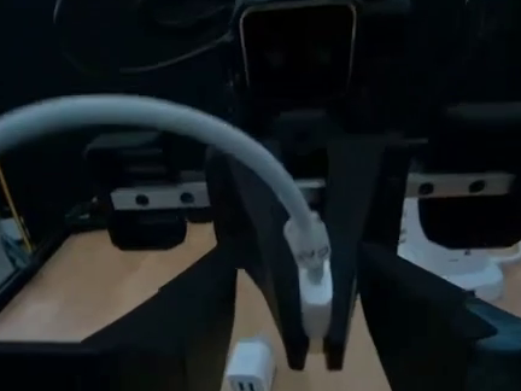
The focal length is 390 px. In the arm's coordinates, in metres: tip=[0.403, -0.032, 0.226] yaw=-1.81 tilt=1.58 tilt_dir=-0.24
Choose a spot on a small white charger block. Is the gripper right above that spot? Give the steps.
Small white charger block: pixel (250, 369)
Going straight down, the gripper lands at: (297, 288)
Gap right in the image: about -0.043 m
Gap up in the image: about 0.152 m, after correcting for the viewing angle (in raw pixels, the point is below the landing spot)
Image right, in the arm's axes = (cos(yaw), sin(yaw)) = (cos(-1.81), sin(-1.81)) = (-0.237, -0.972)
Image up, in the arm's axes = (-sin(yaw), cos(yaw)) = (0.972, -0.237)
Move = gap right * image right + gap up * image up = -0.043 * (-0.237, -0.972) + 0.152 * (0.972, -0.237) = (0.158, 0.006) m
Target = tip + move = (0.403, -0.032) + (0.158, 0.006) = (0.561, -0.026) m
Length of the move = sqrt(0.158^2 + 0.006^2) = 0.158 m
Lined up (within 0.02 m)? 0.158 >= 0.02, so no
